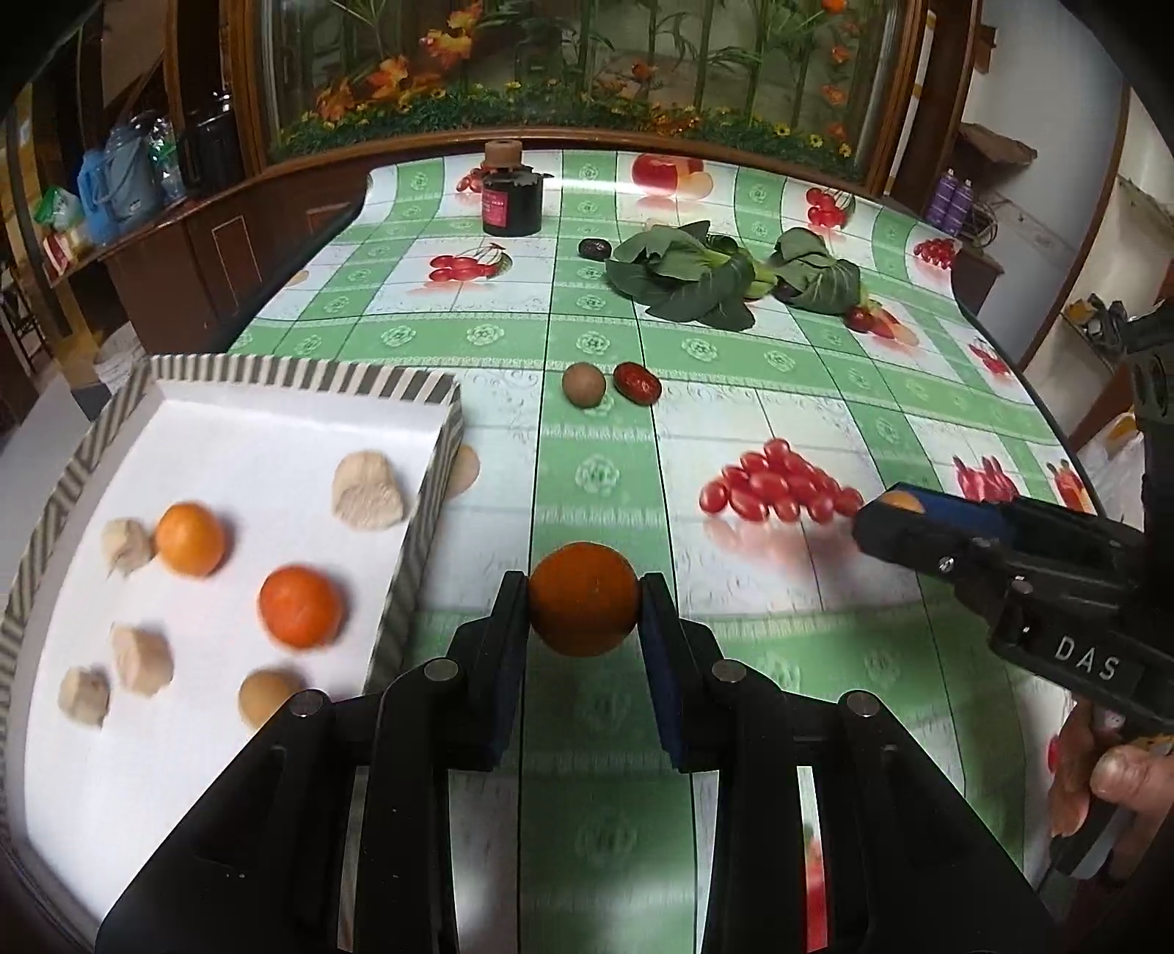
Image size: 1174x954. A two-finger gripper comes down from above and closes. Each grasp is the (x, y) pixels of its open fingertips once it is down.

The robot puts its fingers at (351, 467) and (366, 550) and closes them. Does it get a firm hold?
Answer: Yes

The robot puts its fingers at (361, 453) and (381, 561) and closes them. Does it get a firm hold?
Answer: Yes

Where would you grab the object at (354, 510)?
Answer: [[348, 555], [398, 455]]

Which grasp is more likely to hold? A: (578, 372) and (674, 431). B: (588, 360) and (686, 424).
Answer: B

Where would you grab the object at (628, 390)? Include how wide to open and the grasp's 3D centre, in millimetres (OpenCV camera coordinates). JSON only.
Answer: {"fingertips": [[619, 354], [655, 434]], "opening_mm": 67, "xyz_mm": [29, -49, 242]}

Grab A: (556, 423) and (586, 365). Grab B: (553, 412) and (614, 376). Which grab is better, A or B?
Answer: A

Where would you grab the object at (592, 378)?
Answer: [[564, 359], [605, 436]]

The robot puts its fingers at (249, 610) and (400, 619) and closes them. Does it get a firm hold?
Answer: No

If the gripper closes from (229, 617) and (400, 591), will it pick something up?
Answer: No

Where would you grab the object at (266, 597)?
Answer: [[284, 540], [340, 712]]

